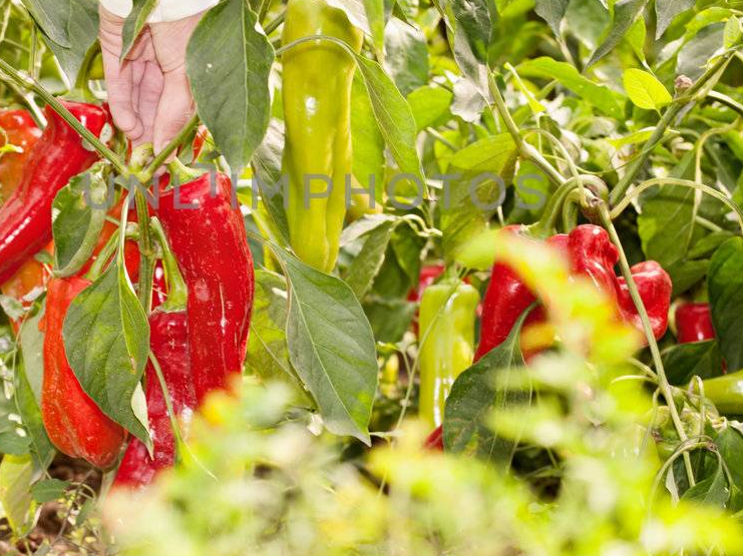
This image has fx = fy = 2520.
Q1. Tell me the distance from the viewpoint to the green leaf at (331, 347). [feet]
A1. approximately 4.7 ft

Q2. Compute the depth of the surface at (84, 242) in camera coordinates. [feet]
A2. approximately 4.8 ft

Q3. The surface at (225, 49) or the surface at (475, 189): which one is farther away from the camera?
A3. the surface at (475, 189)

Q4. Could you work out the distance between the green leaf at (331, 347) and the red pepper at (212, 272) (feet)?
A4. approximately 0.3 ft

